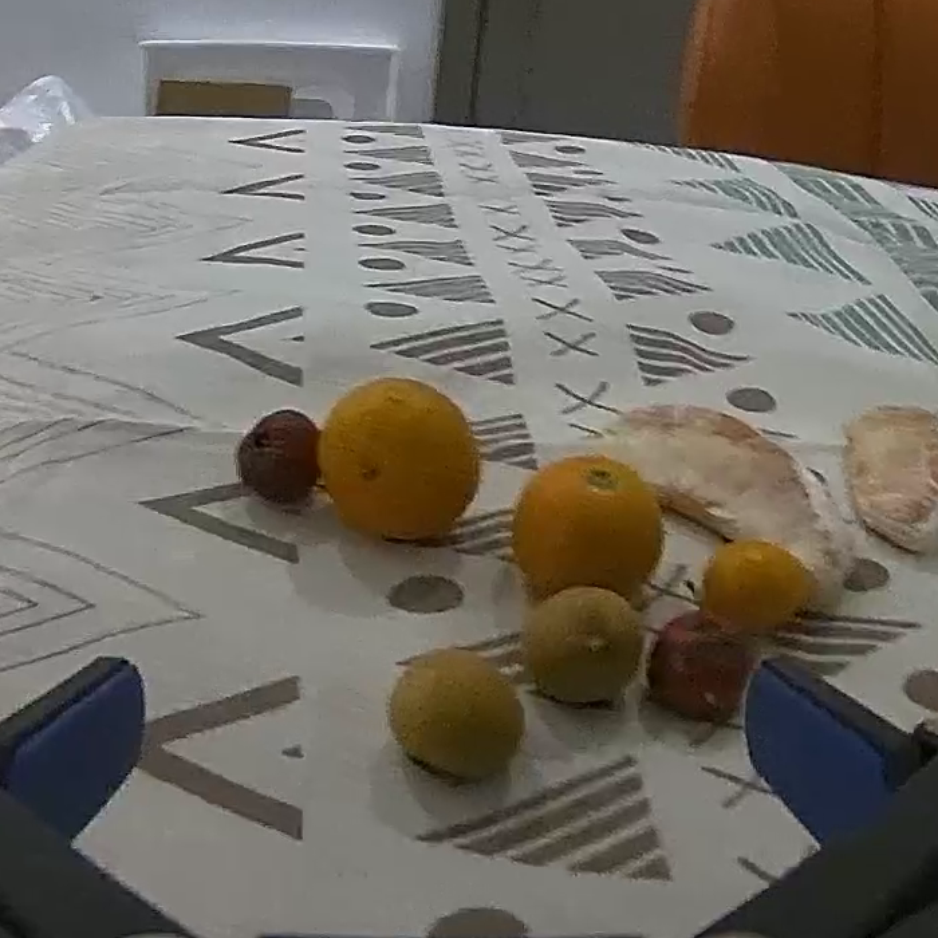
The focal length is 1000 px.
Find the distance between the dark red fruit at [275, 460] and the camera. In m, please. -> ~0.266 metres
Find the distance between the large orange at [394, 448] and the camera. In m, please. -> ~0.248 metres
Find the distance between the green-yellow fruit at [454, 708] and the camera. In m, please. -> ~0.193 metres
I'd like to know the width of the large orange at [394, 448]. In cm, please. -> ~4.1 centimetres
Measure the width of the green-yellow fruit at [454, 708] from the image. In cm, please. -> ~2.7 centimetres
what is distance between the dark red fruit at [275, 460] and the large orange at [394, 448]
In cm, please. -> ~3.8 centimetres
